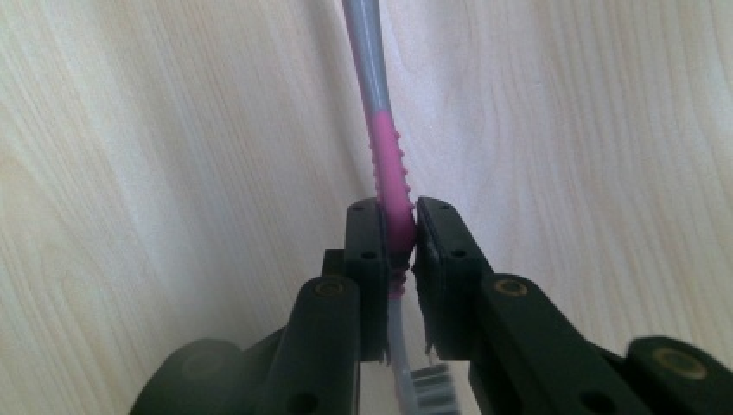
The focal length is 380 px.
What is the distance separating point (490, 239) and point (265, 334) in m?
0.10

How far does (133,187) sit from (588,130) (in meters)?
0.19

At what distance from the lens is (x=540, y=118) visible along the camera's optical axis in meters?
0.15

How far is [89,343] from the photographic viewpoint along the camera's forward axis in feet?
0.52

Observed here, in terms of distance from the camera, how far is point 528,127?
0.15 meters

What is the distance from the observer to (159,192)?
0.494 ft

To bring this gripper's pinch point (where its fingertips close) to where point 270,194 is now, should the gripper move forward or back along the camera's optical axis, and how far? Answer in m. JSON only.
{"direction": "forward", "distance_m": 0.040}

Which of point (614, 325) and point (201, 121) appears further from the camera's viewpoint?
point (614, 325)

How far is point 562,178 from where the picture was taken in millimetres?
156

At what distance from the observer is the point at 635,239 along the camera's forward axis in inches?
6.37

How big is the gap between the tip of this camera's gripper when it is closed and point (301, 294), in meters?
0.05

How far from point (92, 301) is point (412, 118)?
15.3cm

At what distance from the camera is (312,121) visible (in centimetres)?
14.9

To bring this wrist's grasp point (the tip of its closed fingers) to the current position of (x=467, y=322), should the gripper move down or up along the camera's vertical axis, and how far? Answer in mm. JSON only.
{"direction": "down", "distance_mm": 18}

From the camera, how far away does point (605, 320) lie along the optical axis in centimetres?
16.8

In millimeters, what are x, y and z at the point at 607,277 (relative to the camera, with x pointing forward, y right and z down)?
(164, 107, 31)

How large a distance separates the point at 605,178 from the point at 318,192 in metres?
0.12

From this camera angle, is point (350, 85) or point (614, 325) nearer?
point (350, 85)

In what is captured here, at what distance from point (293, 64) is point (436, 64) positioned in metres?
0.06

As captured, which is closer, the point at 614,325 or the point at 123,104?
the point at 123,104

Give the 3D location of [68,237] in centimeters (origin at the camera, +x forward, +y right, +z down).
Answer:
(15.2, -12.1, 1.3)

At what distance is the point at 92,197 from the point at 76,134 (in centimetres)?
2.5

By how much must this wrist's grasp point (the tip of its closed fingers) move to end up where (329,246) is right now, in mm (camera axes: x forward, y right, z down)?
(45, -24, 10)

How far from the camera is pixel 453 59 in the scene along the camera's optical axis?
147 millimetres

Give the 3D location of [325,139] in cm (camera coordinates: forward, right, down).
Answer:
(15.0, -1.6, -2.7)
